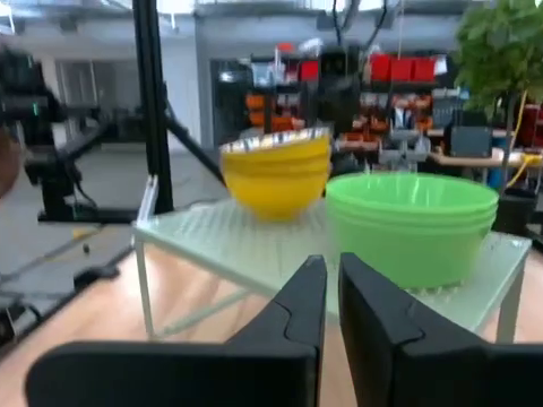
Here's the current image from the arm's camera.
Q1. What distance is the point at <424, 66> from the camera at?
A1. 2109 mm.

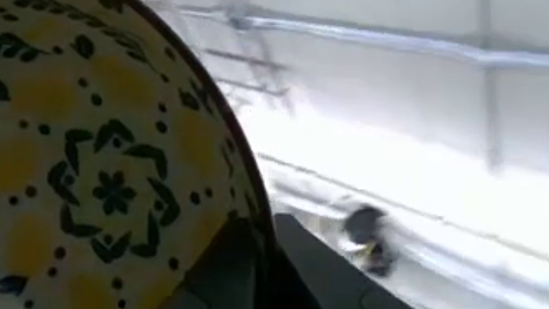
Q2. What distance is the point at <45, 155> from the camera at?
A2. 138 mm.

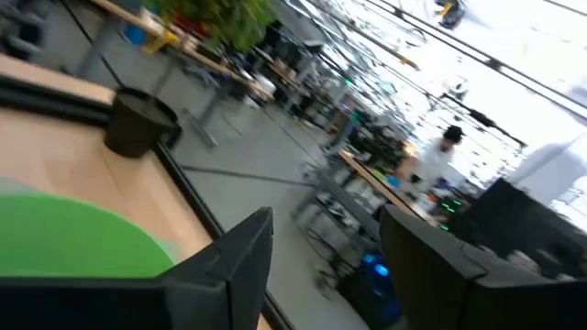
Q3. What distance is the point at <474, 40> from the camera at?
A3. 3585 mm.

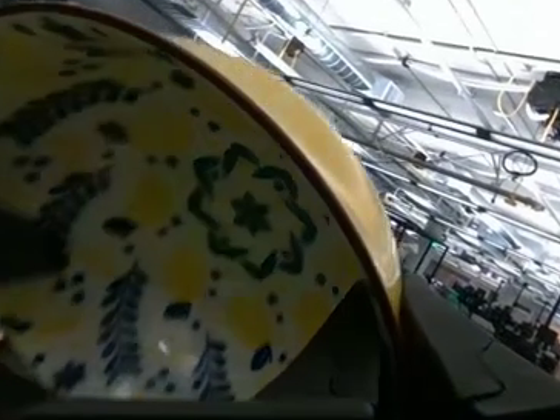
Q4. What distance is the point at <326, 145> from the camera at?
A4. 94 mm.

